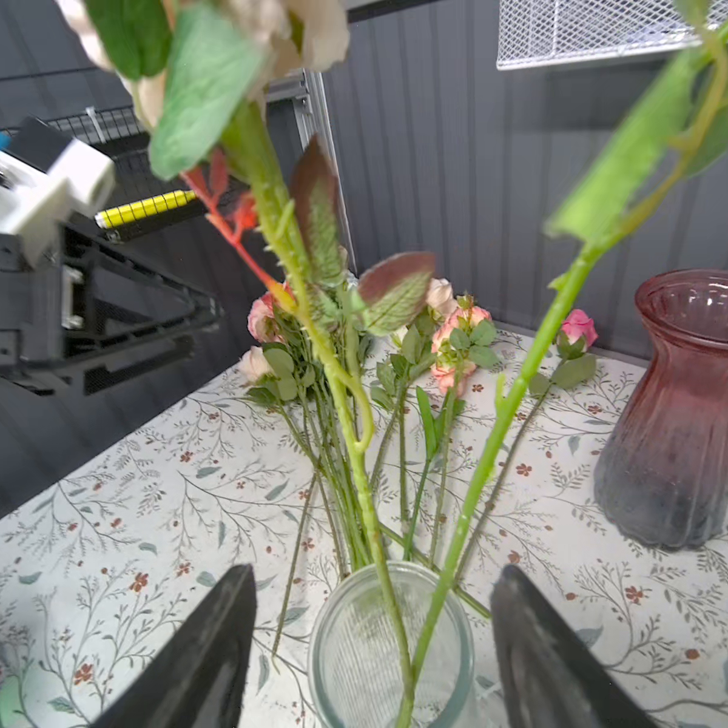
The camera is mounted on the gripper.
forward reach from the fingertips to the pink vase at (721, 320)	22.2 centimeters
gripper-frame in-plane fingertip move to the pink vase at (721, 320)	right 26.5 centimeters, down 2.9 centimeters
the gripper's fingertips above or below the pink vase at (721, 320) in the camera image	below
